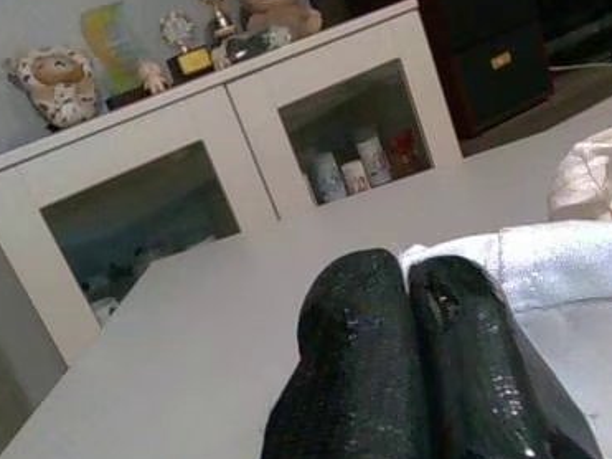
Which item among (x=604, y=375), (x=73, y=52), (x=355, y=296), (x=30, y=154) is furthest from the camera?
(x=73, y=52)

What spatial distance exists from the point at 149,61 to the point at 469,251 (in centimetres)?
124.7

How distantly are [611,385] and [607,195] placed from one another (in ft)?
0.901

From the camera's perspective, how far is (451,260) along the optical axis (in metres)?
0.088

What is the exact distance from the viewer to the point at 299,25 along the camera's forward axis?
4.508 feet

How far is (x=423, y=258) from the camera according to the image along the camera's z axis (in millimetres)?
94

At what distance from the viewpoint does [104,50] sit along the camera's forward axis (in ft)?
4.108

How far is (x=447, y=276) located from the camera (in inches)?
3.33

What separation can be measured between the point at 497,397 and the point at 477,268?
0.027 m

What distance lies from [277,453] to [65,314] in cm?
95.5

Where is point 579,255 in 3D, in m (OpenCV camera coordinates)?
(0.042, 0.004, 0.099)

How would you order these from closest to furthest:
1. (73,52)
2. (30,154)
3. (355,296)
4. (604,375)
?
(355,296) → (604,375) → (30,154) → (73,52)

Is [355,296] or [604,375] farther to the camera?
[604,375]

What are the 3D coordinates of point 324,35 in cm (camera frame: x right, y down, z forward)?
(3.1, -31.3, 108.2)

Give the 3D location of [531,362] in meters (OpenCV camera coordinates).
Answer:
(0.024, 0.014, 0.068)

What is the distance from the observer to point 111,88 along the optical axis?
126.7 centimetres

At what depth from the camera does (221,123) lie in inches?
40.21

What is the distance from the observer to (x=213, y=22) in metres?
1.353

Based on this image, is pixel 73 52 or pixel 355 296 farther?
pixel 73 52

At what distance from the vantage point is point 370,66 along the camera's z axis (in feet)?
3.681

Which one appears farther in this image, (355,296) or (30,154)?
(30,154)

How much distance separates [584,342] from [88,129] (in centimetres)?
92.3

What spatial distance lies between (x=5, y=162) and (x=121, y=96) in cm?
38.2
